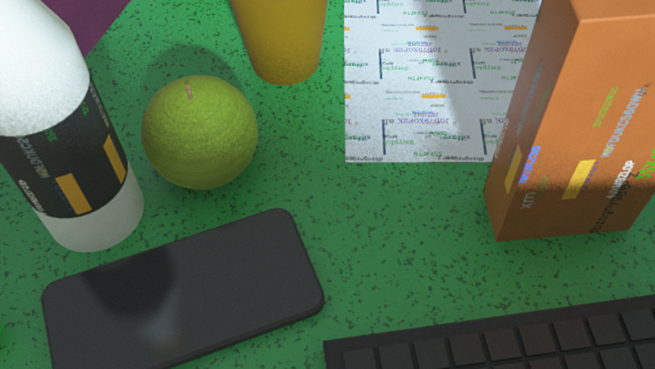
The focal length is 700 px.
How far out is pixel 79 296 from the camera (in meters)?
0.40

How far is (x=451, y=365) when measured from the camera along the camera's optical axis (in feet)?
1.20

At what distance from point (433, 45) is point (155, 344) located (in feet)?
0.94

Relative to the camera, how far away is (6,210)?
1.440ft

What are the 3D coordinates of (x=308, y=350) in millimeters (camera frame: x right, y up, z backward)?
(-11, -92, -385)

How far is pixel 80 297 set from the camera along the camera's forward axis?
39.6 centimetres

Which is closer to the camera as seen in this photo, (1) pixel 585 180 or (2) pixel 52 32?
(2) pixel 52 32

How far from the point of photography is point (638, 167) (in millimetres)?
365

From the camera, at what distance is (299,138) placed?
46.7 cm

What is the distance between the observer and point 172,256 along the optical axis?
41.0 centimetres

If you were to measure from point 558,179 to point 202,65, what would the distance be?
266 mm

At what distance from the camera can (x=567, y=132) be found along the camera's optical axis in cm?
33.3

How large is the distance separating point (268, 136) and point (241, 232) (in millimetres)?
80

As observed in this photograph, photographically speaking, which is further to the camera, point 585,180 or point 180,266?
point 180,266

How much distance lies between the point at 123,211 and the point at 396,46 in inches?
9.09

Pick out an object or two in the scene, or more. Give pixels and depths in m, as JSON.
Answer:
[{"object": "phone", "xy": [183, 297], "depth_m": 0.395}]

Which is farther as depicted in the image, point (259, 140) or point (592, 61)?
point (259, 140)

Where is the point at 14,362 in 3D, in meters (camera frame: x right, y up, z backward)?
(-0.173, -0.098, -0.384)
